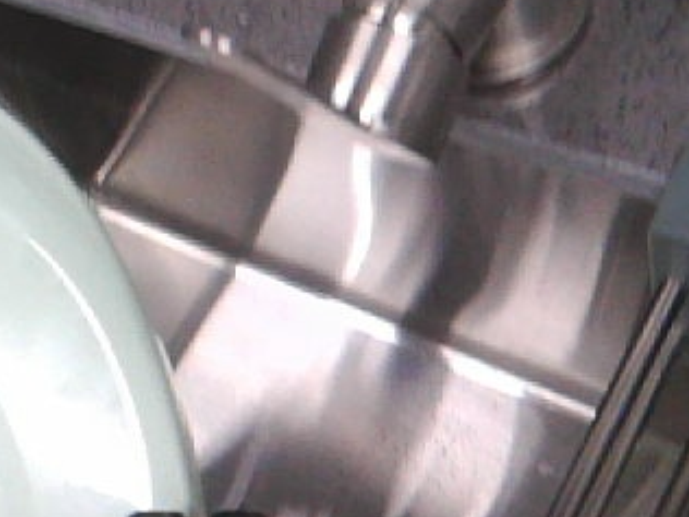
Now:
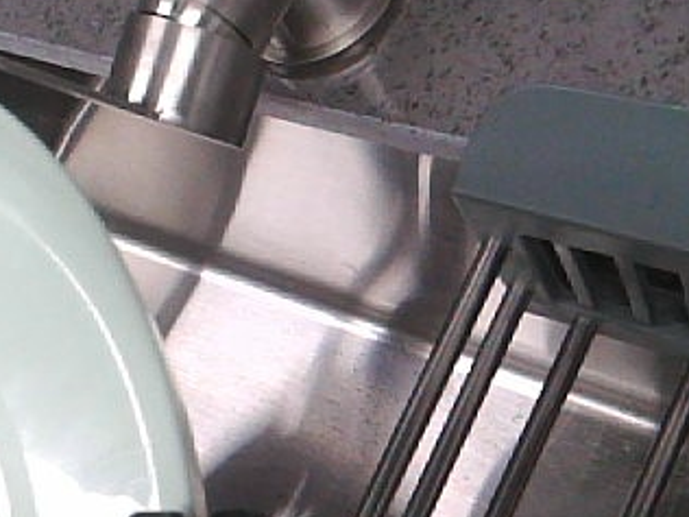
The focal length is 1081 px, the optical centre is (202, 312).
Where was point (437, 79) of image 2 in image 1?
[628, 111]
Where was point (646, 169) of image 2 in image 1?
out of view
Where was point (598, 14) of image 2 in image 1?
out of view
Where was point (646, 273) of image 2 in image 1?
out of view
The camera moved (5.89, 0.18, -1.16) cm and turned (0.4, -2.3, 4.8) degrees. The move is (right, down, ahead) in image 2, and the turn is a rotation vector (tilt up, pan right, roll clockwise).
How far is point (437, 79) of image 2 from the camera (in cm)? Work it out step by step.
In image 1: (628, 111)
Lens distortion: small
With the camera's turn undone = (628, 111) rotated by (-0.4, 2.3, -4.8) degrees = (660, 78)
Disparity in x = 660 - 437 = 223 px
Pixels from centre = 660 - 202 = 458 px
Depth = (focal length × move right - pixels from centre × move ahead) / disparity = (1081 × 5.89 - 458 × (-1.16)) / 223 = (6367.09 - (-531.28)) / 223 = 6898.37 / 223 = 30.9 cm
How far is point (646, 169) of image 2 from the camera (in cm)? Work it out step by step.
In image 1: out of view, so can't triangulate
Depth ≈ 27.2 cm
